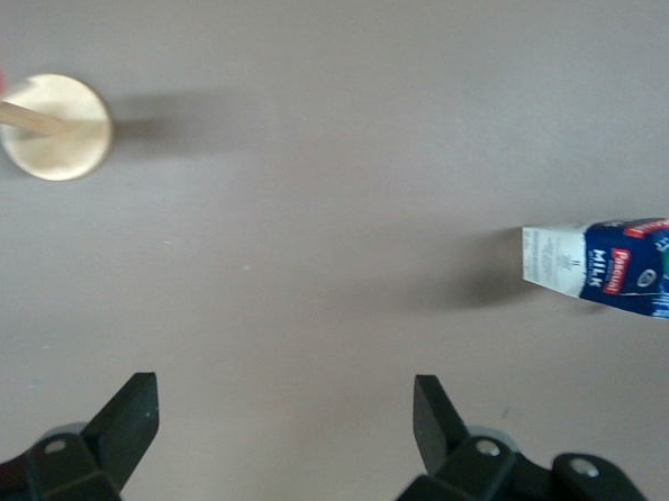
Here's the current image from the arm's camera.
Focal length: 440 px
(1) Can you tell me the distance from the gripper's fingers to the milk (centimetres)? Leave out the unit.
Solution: 39.6
